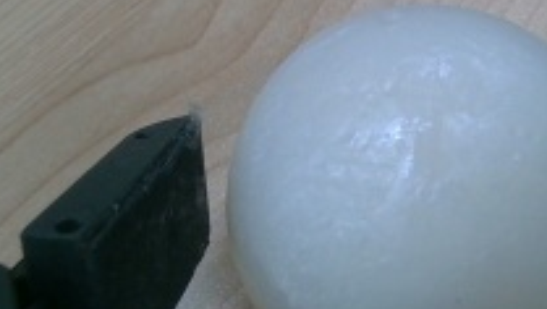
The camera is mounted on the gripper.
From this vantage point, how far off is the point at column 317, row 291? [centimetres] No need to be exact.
About 8cm.
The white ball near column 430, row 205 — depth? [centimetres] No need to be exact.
Maybe 8cm.
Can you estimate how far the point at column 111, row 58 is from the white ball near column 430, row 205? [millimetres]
Close to 90mm.
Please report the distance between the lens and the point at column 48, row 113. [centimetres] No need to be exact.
Close to 14cm.
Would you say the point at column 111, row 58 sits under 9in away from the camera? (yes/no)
Yes
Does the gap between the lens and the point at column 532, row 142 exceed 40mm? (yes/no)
Yes
